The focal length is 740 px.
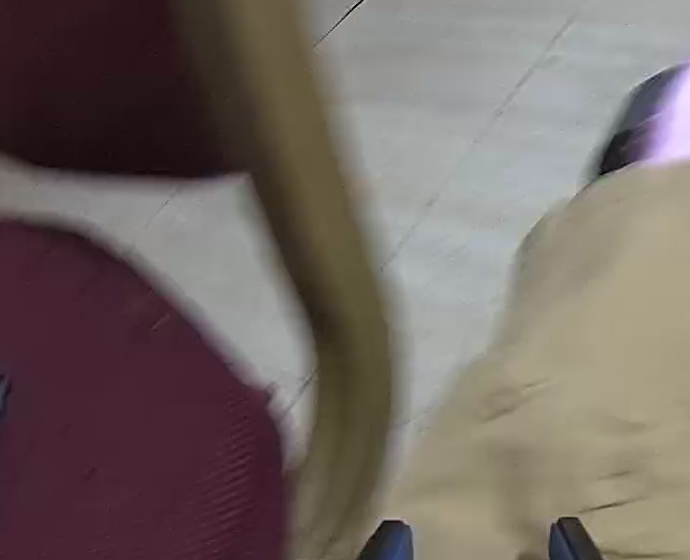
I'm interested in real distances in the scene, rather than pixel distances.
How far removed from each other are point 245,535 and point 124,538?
0.041m

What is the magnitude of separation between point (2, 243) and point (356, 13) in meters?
1.114

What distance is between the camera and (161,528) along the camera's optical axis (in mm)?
229

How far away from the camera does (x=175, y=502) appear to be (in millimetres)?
235

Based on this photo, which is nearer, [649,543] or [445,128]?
[649,543]

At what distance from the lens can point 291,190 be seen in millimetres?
193

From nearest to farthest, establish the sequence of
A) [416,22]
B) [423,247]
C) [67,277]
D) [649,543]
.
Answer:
[649,543], [67,277], [423,247], [416,22]

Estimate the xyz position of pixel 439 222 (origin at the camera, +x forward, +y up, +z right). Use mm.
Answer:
(864, 68, 110)

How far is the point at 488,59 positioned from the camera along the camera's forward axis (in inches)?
41.70

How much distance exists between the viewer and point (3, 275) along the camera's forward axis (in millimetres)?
313

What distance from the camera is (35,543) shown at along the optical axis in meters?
0.228

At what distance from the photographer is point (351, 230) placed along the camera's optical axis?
0.678 feet

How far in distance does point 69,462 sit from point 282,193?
0.129 m

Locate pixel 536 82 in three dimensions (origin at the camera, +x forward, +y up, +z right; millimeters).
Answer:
(979, 279, 257)

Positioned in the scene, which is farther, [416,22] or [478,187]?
[416,22]

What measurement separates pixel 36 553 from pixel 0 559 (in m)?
0.015

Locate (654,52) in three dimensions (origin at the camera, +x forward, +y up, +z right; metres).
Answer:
(0.939, 0.331, 0.418)

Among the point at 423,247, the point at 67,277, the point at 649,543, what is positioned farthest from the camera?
the point at 423,247

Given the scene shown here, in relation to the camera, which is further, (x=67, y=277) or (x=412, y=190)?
(x=412, y=190)

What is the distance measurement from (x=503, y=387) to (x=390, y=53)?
3.413 feet

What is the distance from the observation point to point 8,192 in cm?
143.8

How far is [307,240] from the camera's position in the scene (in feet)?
0.659

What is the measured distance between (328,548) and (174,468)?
59mm
